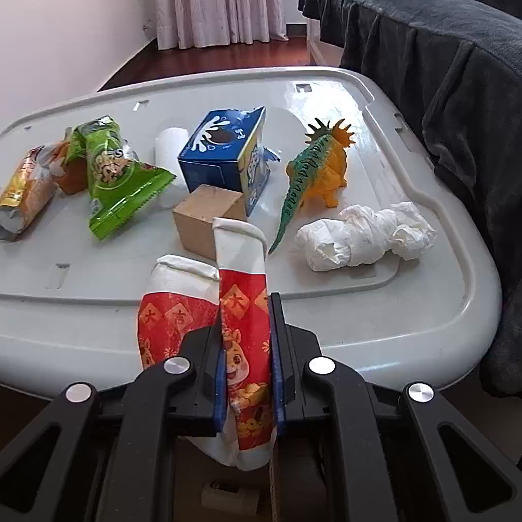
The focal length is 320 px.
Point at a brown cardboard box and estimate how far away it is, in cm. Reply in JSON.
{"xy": [209, 201], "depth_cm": 20.8}
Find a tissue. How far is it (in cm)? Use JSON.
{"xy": [353, 239], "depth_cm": 18.3}
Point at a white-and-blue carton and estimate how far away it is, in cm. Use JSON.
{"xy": [223, 154], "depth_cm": 21.6}
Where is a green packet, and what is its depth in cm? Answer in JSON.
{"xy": [122, 183], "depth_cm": 22.9}
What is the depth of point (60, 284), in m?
0.211
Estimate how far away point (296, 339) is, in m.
0.090
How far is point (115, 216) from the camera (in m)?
0.232
